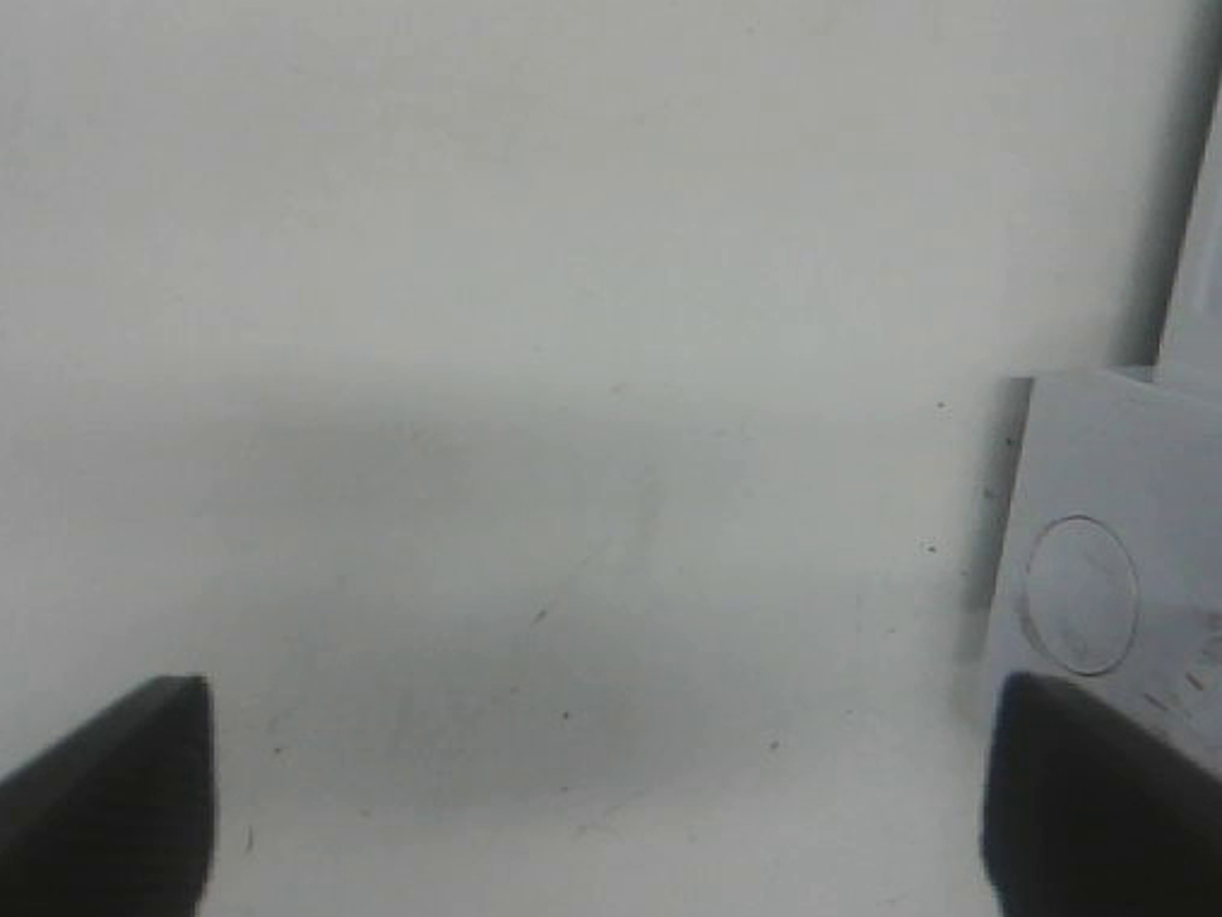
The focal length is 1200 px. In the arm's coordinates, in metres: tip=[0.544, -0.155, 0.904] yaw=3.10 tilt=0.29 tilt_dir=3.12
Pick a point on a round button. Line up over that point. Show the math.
Round button: at (1078, 583)
Where the gripper would land: (383, 354)
Offset right in the image ≈ 0.147 m
Offset up in the image ≈ -0.052 m
Image right, in the arm's axes = (cos(yaw), sin(yaw)) = (cos(3.10), sin(3.10)) = (-0.999, 0.042)
Image up, in the arm's axes = (-sin(yaw), cos(yaw)) = (-0.042, -0.999)
Move = offset right * image right + offset up * image up = 0.147 * (-0.999, 0.042) + (-0.052) * (-0.042, -0.999) = (-0.145, 0.058) m
New position = tip + move = (0.544, -0.155) + (-0.145, 0.058) = (0.399, -0.097) m
Length of the move = sqrt((-0.145)^2 + 0.058^2) = 0.156 m
Already lined up (within 0.02 m)? 0.156 >= 0.02, so no
